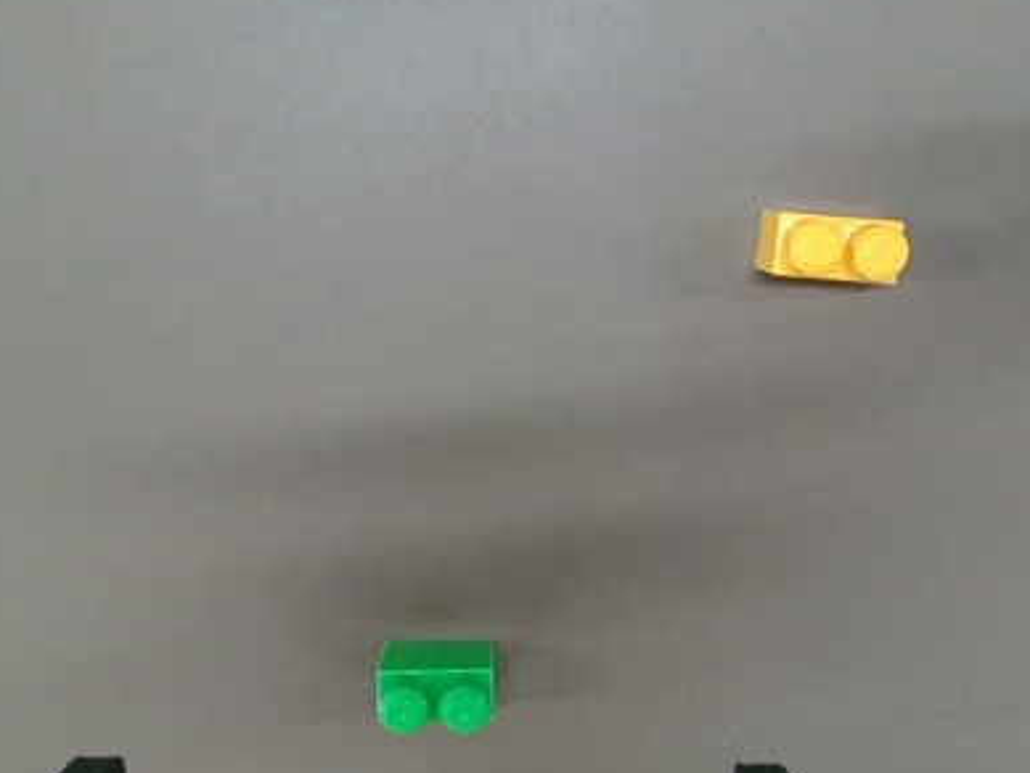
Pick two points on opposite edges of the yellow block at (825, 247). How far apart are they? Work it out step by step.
Physical size ≈ 7.0 cm
Opposite edges: (760, 242), (907, 255)
Apparent size = √((907 − 760)² + (255 − 242)²) = 148 px
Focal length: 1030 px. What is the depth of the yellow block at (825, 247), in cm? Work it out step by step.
Depth = focal length × physical size ÷ apparent size = 1030 × 7.0 ÷ 148 = 48.7 cm
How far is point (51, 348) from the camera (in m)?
0.55
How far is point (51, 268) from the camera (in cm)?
53.8
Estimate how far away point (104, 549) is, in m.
0.57
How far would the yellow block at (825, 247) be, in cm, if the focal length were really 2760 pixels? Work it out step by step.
Depth = focal length × physical size ÷ apparent size = 2760 × 7.0 ÷ 148 = 130.5 cm
